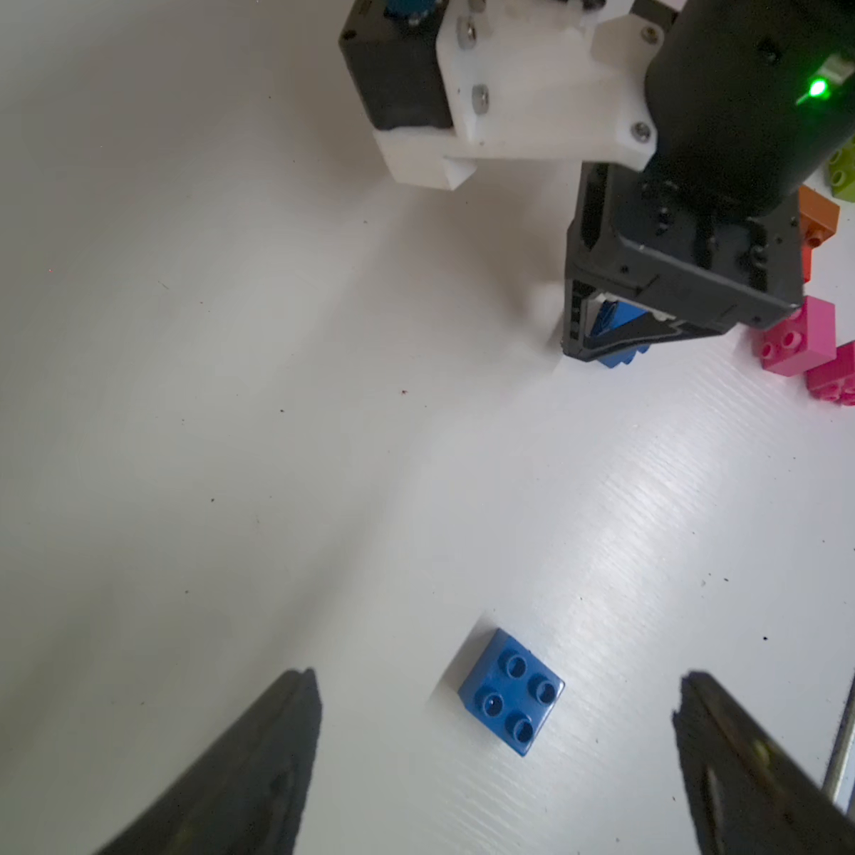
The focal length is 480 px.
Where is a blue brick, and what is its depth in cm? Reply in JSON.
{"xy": [511, 690], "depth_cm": 19.9}
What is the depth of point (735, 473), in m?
0.27
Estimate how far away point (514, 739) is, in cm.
19.4
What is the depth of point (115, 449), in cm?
19.5
